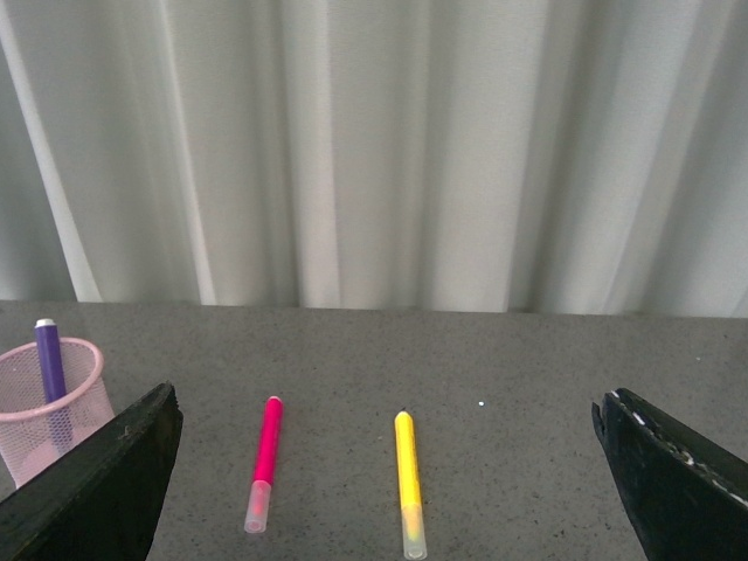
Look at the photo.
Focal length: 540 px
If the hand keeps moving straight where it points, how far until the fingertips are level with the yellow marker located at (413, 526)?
Something like 164 millimetres.
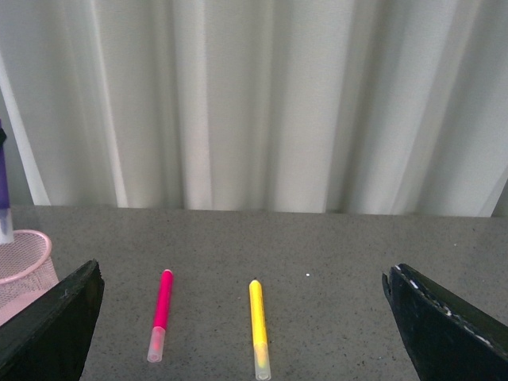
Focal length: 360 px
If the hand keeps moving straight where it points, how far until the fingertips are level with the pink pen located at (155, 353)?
Something like 173 millimetres.
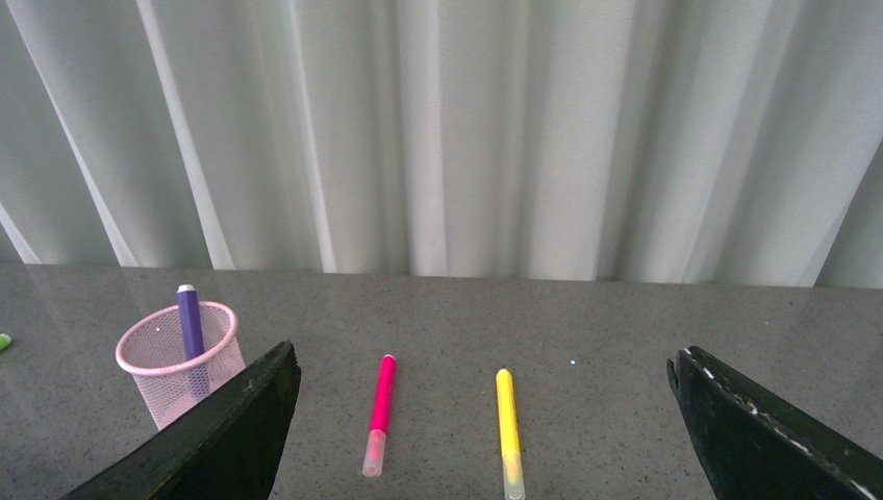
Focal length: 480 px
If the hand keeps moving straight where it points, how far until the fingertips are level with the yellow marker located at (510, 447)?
Something like 184 millimetres.
